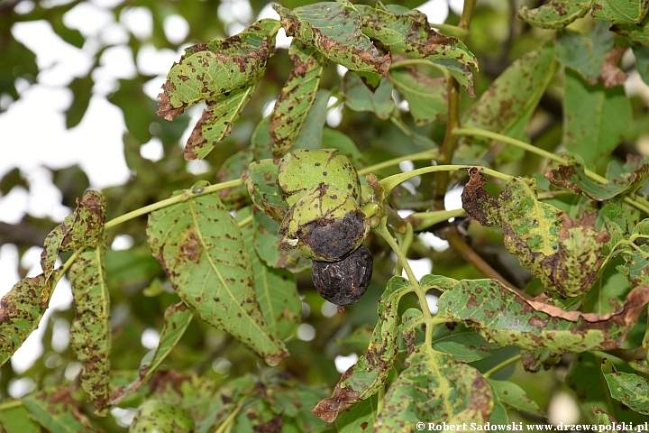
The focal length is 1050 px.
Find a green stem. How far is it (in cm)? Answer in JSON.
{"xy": [172, 202], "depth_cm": 59.4}
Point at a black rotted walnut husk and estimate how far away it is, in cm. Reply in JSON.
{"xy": [343, 277], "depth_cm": 50.5}
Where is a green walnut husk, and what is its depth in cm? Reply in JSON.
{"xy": [324, 225], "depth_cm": 47.9}
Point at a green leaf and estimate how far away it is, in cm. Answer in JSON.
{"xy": [212, 269], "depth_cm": 59.2}
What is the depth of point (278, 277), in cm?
67.0
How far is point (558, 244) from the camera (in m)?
0.486
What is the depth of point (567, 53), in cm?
67.2
